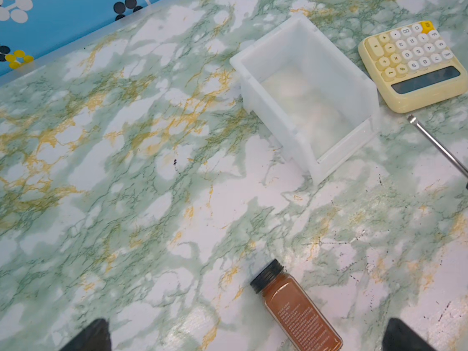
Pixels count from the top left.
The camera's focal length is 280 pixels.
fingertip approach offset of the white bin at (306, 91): 0.375 metres
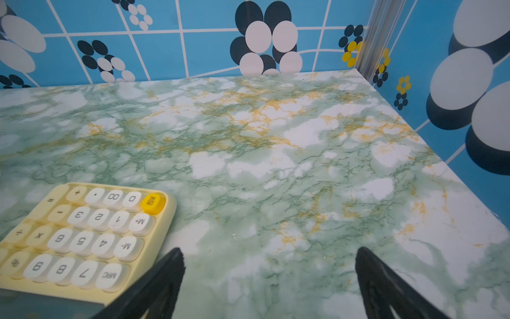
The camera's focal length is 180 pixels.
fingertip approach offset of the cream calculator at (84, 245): 0.036 metres
